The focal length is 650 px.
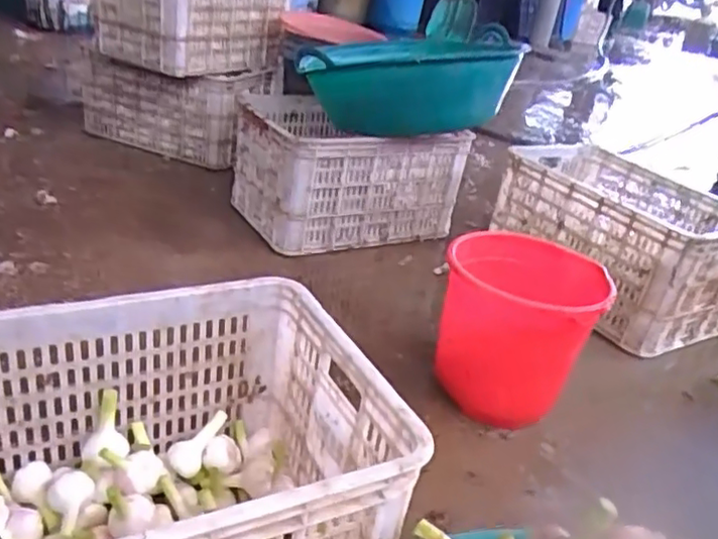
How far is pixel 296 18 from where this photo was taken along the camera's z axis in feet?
7.160

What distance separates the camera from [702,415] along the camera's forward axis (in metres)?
1.321

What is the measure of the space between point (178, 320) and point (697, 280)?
107.4cm

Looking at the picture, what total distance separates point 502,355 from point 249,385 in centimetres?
42.4

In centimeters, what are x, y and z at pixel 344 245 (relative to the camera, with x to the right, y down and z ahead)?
(-3.7, -6.0, 164.5)

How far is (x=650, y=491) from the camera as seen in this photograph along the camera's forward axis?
123.7cm

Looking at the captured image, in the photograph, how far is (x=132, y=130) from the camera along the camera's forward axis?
83.96 inches

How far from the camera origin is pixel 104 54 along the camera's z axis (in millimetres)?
2070

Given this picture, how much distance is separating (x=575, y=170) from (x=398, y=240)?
1.749ft

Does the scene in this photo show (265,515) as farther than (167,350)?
No

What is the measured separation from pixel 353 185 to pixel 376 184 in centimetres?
6.2

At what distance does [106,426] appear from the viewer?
0.818m

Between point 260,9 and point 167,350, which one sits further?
point 260,9

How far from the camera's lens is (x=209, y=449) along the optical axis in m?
0.843

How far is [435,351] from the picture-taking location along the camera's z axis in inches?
46.81

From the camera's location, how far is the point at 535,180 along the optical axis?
1.622m

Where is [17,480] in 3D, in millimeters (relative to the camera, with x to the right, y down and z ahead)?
(-415, 257, 790)

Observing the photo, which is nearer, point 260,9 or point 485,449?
point 485,449

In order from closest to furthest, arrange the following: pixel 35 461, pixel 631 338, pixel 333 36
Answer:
pixel 35 461
pixel 631 338
pixel 333 36

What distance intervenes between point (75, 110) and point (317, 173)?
4.973ft

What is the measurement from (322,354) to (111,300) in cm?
25.6

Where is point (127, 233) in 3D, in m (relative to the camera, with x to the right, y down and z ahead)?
(-0.600, -0.093, 1.685)

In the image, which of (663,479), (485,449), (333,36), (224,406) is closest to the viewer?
(224,406)
